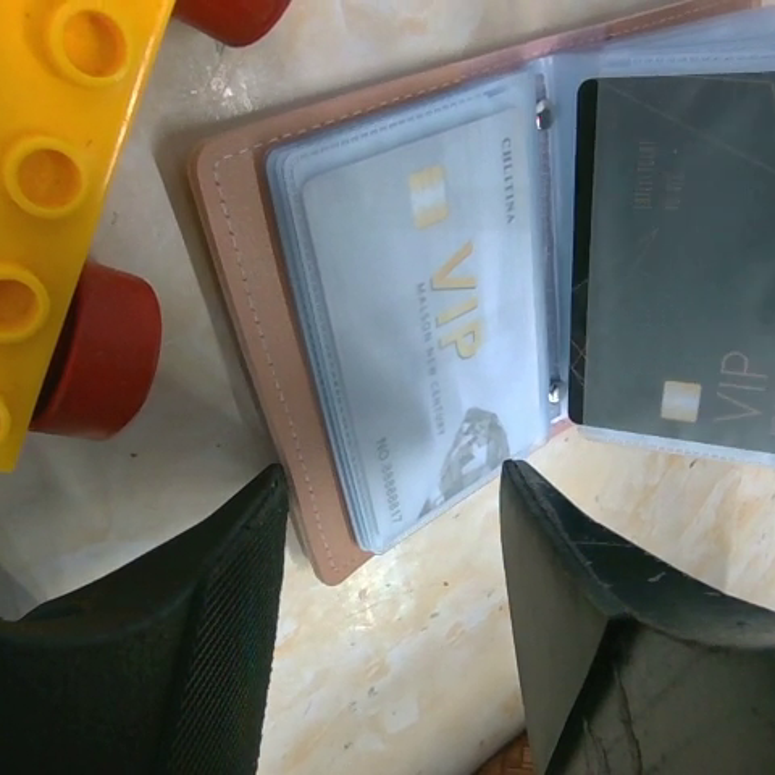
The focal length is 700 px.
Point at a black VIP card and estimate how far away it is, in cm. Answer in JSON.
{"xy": [717, 154], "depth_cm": 14.0}
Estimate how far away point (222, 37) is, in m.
0.10
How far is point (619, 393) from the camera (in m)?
0.18
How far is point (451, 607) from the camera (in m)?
0.21
